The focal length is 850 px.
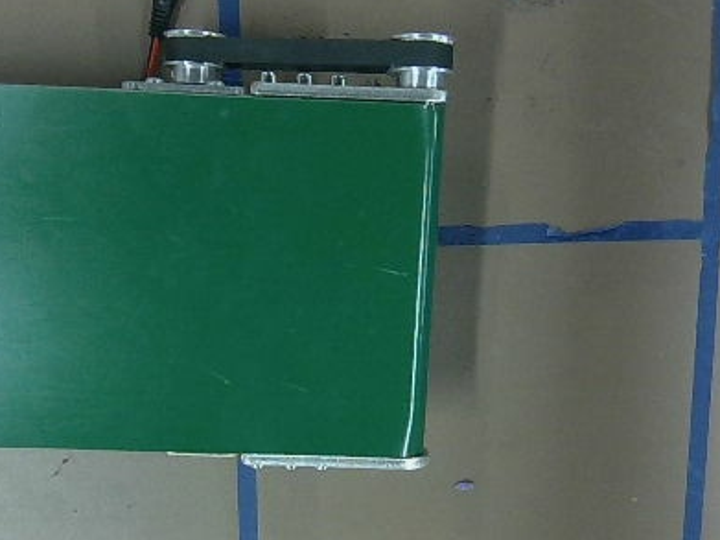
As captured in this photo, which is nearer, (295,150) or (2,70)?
(295,150)

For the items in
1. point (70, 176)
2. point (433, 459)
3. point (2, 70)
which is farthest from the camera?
point (433, 459)

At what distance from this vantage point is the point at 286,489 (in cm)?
43.9

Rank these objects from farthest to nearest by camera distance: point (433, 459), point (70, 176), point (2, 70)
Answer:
point (433, 459) → point (2, 70) → point (70, 176)

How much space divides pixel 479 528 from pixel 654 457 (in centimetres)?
10.1

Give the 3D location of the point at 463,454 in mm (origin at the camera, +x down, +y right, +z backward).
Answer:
(97, 54, -446)

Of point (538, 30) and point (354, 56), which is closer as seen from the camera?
point (354, 56)

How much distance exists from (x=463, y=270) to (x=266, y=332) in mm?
122

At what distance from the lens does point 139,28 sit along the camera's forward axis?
0.407 m

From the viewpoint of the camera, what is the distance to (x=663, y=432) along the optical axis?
45.5 centimetres

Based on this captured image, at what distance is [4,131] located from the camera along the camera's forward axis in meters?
0.343

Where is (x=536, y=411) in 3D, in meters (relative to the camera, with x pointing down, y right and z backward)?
(0.075, 0.093, -0.448)

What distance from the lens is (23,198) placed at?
0.346 meters

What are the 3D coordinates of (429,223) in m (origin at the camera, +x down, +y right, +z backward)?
(-0.019, 0.029, -0.363)

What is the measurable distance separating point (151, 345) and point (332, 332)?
0.077 meters

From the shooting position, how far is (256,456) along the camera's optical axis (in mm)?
362

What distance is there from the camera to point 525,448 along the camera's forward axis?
449 millimetres

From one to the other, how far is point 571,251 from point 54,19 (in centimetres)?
27.6

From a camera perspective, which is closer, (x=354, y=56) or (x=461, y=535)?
(x=354, y=56)

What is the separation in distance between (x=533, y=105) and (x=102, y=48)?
210mm

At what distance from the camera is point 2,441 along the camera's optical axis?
0.353 metres

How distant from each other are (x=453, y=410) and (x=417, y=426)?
0.257 feet

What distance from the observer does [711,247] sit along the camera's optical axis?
44.6cm
